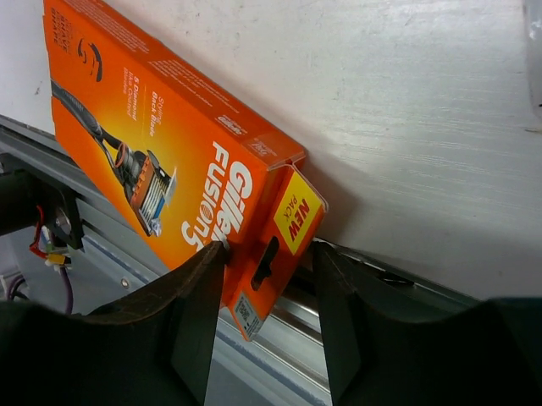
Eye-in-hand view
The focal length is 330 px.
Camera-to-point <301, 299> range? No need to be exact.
16 cm.
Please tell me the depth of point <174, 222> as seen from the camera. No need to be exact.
16 cm.
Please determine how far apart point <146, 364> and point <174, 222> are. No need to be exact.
11 cm.
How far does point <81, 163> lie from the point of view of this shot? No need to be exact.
22 cm.
